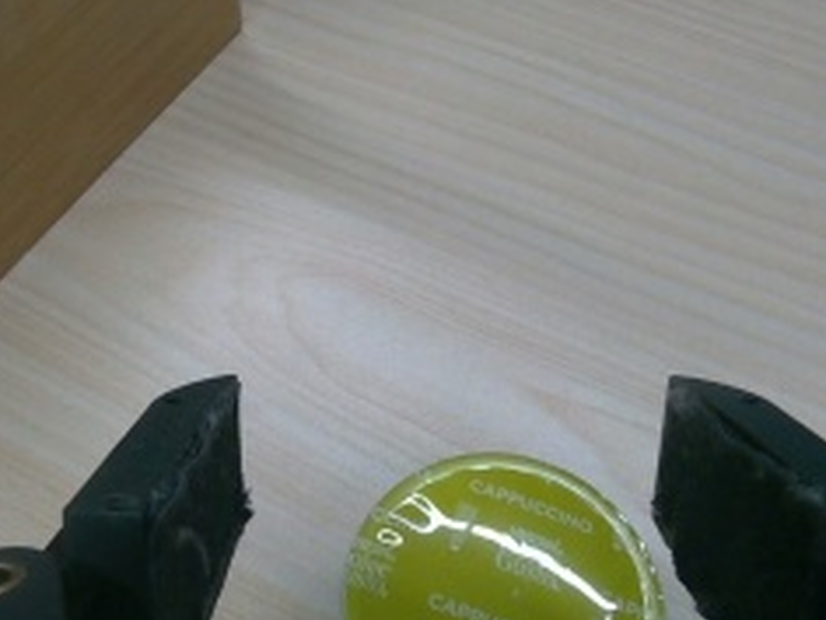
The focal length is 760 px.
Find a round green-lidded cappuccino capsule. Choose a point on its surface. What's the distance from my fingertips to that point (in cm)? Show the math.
Where the fingertips would meet: at (443, 422), depth ≈ 11.2 cm
Round green-lidded cappuccino capsule: at (502, 586), depth ≈ 12.4 cm
Forward = object depth − fingertip depth = 12.4 − 11.2 = 1.2 cm
Right of the fingertips ≈ 1.1 cm
Down from the fingertips ≈ 2.8 cm
Straight-line distance = √(forward² + right² + down²) = √(1.2² + 1.1² + 2.8²) = 3.2 cm
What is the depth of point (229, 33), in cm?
24.3
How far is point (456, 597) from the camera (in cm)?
12.3
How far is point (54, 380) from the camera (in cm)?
18.2
